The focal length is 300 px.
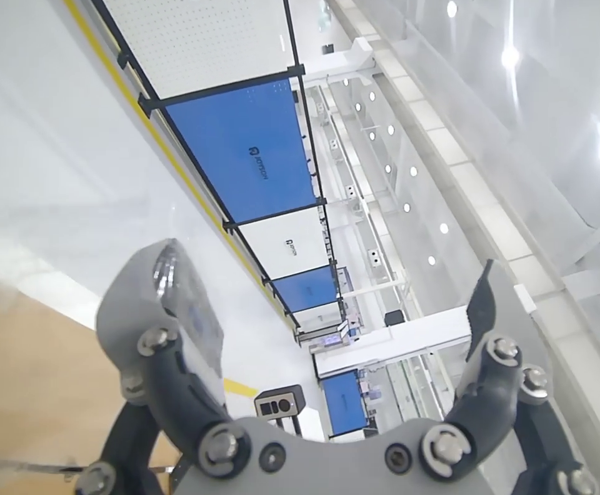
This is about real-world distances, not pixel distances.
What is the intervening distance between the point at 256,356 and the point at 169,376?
352.9 cm

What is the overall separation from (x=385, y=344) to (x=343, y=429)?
1920 millimetres

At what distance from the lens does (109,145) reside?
68.95 inches

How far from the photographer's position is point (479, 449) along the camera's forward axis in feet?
0.187

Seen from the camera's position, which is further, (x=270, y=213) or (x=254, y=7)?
(x=270, y=213)

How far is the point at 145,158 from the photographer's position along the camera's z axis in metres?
2.075

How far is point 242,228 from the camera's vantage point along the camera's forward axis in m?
3.451

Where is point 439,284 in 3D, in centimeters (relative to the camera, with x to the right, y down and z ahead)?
(313.5, 82.3, 640.6)

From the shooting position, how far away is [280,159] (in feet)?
9.132

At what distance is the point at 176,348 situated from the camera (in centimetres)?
7.8

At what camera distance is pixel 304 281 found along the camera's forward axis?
4.659 meters

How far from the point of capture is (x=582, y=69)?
10.187ft

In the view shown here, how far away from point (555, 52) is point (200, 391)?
17.620ft

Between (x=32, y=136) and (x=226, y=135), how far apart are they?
141.0cm

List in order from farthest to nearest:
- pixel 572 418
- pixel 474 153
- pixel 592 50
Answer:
pixel 474 153 → pixel 572 418 → pixel 592 50

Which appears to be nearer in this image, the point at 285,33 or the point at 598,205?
the point at 285,33

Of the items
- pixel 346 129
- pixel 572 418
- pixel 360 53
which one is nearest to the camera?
pixel 572 418

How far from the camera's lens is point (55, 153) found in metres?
1.365

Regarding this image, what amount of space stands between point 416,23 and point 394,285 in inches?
218.05

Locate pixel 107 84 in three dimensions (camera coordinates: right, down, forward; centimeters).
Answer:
(-113.9, -96.3, 182.9)

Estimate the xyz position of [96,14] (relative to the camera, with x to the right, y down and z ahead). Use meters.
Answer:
(-1.220, -1.389, 1.800)

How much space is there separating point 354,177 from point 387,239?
1683 millimetres

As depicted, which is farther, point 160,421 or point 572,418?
point 572,418
